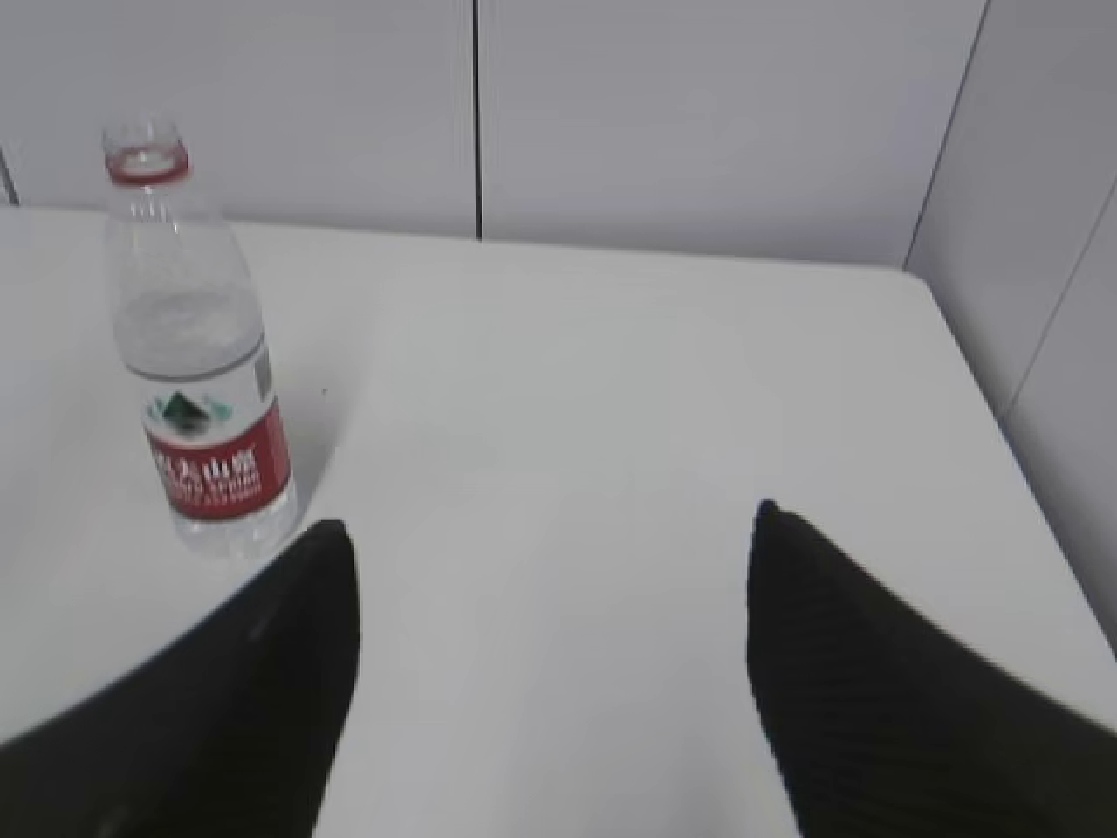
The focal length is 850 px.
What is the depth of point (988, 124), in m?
0.630
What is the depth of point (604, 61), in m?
0.659
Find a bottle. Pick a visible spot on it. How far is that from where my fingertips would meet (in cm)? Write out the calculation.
Where the fingertips would meet: pixel (554, 566), depth ≈ 12.1 cm
Bottle: pixel (187, 323), depth ≈ 36.7 cm
Forward = object depth - fingertip depth = 36.7 - 12.1 = 24.6 cm
Right of the fingertips ≈ -15.9 cm
Down from the fingertips ≈ -5.2 cm
Distance = √(forward² + right² + down²) = √(24.6² + (-15.9)² + (-5.2)²) = 29.7 cm
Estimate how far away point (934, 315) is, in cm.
67.2
